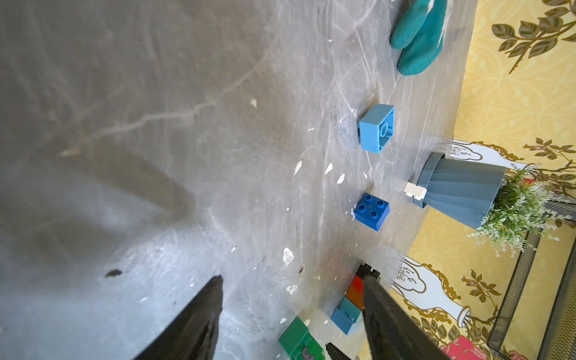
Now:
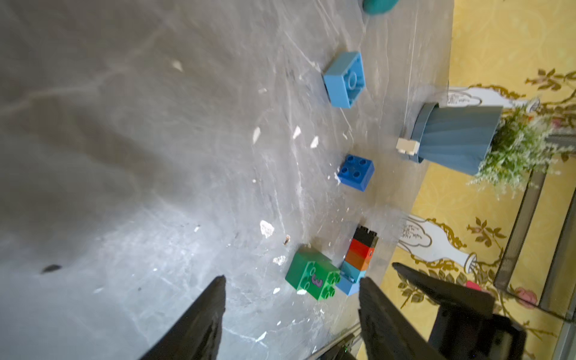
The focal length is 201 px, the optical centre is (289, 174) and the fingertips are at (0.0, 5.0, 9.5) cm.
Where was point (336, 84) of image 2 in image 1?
[370, 131]
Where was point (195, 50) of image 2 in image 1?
[269, 92]
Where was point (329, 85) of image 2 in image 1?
[362, 130]
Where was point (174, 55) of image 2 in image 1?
[253, 94]
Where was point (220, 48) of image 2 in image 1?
[287, 91]
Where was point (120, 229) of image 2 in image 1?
[176, 243]
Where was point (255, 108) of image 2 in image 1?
[302, 143]
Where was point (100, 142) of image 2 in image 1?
[182, 161]
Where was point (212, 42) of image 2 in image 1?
[282, 86]
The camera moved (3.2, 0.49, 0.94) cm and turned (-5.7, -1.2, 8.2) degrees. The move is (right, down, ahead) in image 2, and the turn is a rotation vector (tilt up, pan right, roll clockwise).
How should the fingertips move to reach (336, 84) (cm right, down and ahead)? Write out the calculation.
In image 1: (370, 131)
Lens distortion: small
With the camera's turn undone = (370, 131) rotated by (5.7, 1.2, -8.2) degrees = (369, 97)
Parallax in x = 369 - 336 = 33 px
Pixels from centre = 369 - 289 = 80 px
Depth = (focal length * move right - pixels from centre * move ahead) / parallax = (201 * 3.2 - 80 * 0.94) / 33 = (643.2 - 75.2) / 33 = 568 / 33 = 17.2 cm
Right of the camera: about 4.0 cm
Down from the camera: about -7.3 cm
Offset = (right, down, depth) - fingertips = (4.0, -7.3, 17.2) - (0.0, 5.0, 9.5) = (4.0, -12.3, 7.7) cm
Between the fingers? no
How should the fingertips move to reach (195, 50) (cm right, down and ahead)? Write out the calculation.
In image 1: (269, 92)
Lens distortion: small
With the camera's turn undone = (269, 92) rotated by (5.7, 1.2, -8.2) degrees = (259, 72)
Parallax in x = 259 - 195 = 64 px
Pixels from centre = 259 - 289 = -30 px
Depth = (focal length * move right - pixels from centre * move ahead) / parallax = (201 * 3.2 - (-30) * 0.94) / 64 = (643.2 - (-28.2)) / 64 = 671.4 / 64 = 10.5 cm
Right of the camera: about -4.9 cm
Down from the camera: about -6.1 cm
Offset = (right, down, depth) - fingertips = (-4.9, -6.1, 10.5) - (0.0, 5.0, 9.5) = (-4.9, -11.1, 1.0) cm
Between the fingers? no
